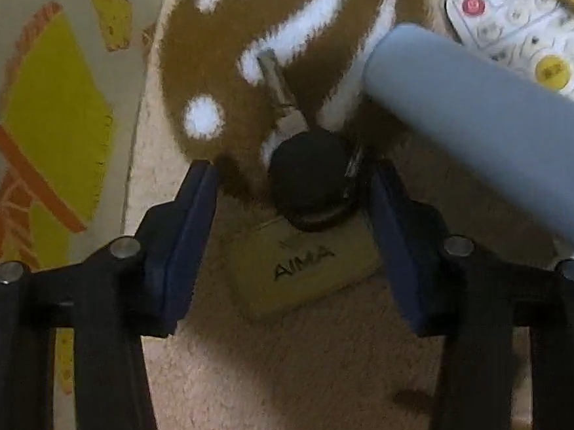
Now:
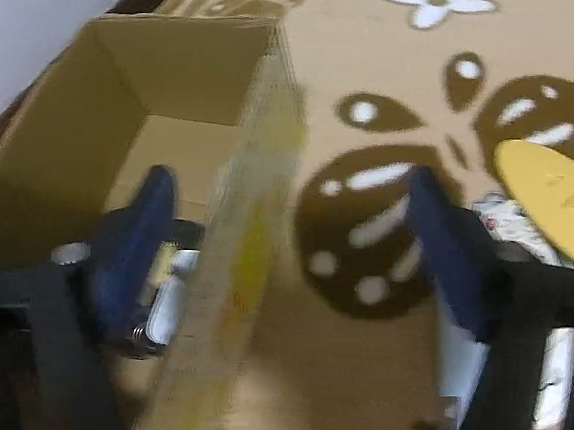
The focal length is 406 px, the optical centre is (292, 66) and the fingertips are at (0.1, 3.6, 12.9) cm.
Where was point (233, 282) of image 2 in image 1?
[7, 160]
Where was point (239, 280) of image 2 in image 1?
[18, 158]
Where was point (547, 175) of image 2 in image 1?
out of view
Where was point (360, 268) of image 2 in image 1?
[262, 119]
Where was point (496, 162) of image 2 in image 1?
out of view
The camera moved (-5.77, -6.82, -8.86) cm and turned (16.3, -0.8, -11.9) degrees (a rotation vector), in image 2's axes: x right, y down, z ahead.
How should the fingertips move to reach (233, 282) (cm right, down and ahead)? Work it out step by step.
In image 1: (7, 160)
Lens distortion: too large to triangulate
Depth ≈ 16.7 cm
Right of the camera ≈ -2.7 cm
Down from the camera ≈ 10.0 cm
From the fingertips = (right, down, depth) - fingertips = (-2.7, 10.0, 16.7) - (0.1, 3.6, 12.9) = (-2.8, 6.4, 3.8) cm
Would the fingertips close on that exact spot? no
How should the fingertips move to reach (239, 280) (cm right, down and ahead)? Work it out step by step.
In image 1: (18, 158)
Lens distortion: too large to triangulate
Depth ≈ 17.5 cm
Right of the camera ≈ -2.6 cm
Down from the camera ≈ 10.3 cm
From the fingertips = (right, down, depth) - fingertips = (-2.6, 10.3, 17.5) - (0.1, 3.6, 12.9) = (-2.7, 6.7, 4.6) cm
Would the fingertips close on that exact spot? no
